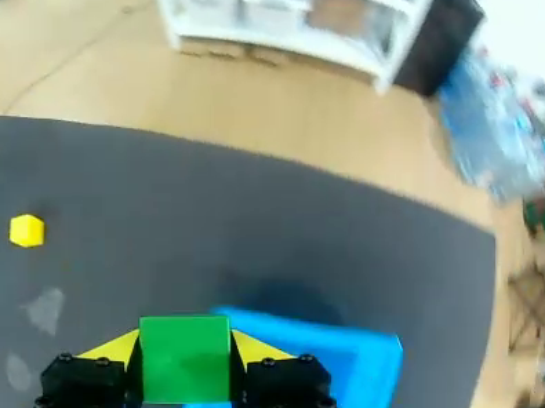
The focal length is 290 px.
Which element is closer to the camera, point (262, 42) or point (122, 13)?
point (262, 42)

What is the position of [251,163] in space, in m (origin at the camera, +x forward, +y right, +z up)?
(0.335, -0.023, 0.047)

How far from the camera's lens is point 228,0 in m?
1.087

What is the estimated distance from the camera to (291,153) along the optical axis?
1.228 metres

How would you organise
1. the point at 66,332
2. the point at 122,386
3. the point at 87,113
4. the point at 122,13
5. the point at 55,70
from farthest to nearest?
the point at 122,13
the point at 55,70
the point at 87,113
the point at 66,332
the point at 122,386

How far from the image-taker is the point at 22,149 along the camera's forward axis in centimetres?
31.3

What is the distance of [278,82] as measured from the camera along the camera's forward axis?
4.465ft

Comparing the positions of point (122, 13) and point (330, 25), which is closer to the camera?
point (330, 25)

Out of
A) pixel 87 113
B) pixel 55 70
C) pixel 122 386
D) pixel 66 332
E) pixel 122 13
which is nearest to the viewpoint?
pixel 122 386

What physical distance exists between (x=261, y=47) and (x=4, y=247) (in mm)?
1447

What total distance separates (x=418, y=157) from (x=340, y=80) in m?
0.546

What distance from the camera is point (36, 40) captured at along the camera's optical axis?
1429 millimetres

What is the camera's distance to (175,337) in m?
0.091

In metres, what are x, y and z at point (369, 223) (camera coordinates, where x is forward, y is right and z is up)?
(0.325, 0.113, -0.021)

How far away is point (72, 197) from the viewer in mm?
297

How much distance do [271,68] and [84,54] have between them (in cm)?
114.5

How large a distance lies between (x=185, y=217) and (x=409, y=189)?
46.74 inches

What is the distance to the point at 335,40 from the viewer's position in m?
1.286

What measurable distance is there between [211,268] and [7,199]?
0.314 meters

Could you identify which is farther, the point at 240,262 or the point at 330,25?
the point at 330,25

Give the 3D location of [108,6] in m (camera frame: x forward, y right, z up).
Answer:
(1.563, -1.088, 1.549)

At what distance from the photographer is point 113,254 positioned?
280 mm

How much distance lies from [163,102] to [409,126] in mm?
1227
